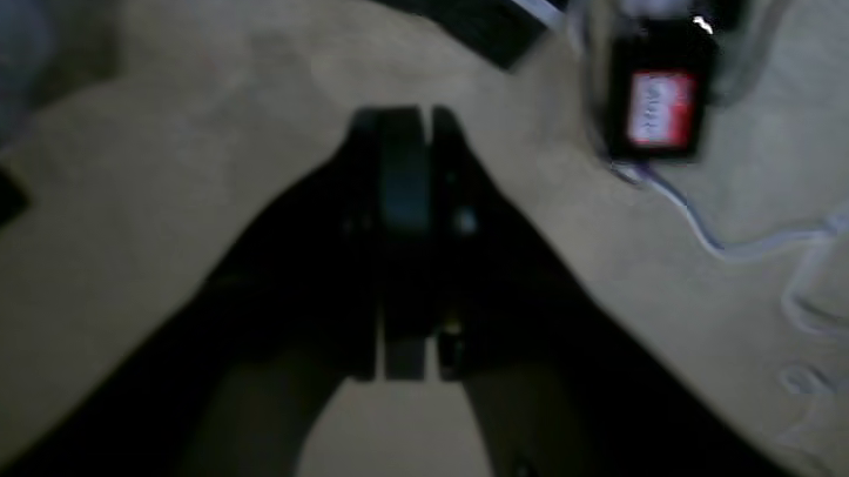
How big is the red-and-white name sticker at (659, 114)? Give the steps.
Physical span ≈ 7.9 cm
Edges: (657, 146), (664, 70)
Span in pixels = √((664 − 657)² + (146 − 70)²) = 76 px
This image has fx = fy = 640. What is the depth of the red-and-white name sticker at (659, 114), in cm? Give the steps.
Distance = focal length × physical span ÷ span in pixels = 640 × 7.9 ÷ 76 = 66.5 cm
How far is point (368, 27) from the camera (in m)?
0.63
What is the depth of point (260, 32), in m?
0.64
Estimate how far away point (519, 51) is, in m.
0.61
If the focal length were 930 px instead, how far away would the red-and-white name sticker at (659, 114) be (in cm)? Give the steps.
Distance = focal length × physical span ÷ span in pixels = 930 × 7.9 ÷ 76 = 96.7 cm
